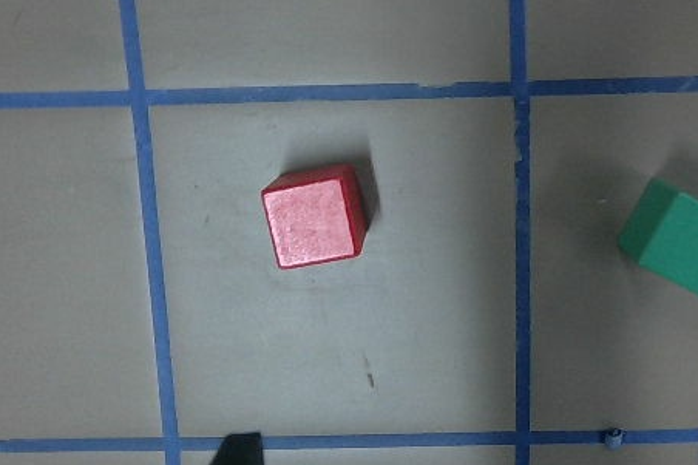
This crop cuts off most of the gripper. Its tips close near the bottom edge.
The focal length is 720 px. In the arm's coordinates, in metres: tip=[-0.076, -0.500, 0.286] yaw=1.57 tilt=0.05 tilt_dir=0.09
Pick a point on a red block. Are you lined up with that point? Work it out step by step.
Red block: pixel (315, 215)
Where the gripper would land: (441, 202)
Error right in the picture: about -0.073 m
Error up in the picture: about 0.003 m
Picture right, in the arm's axes = (cos(yaw), sin(yaw)) = (cos(1.57), sin(1.57)) = (0.001, 1.000)
Picture up, in the arm's axes = (-sin(yaw), cos(yaw)) = (-1.000, 0.001)
Move = error right * picture right + error up * picture up = -0.073 * (0.001, 1.000) + 0.003 * (-1.000, 0.001) = (-0.003, -0.073) m
New position = tip + move = (-0.076, -0.500) + (-0.003, -0.073) = (-0.079, -0.573) m
Length of the move = sqrt((-0.003)^2 + (-0.073)^2) = 0.073 m
Lined up (within 0.02 m)? 0.073 >= 0.02, so no
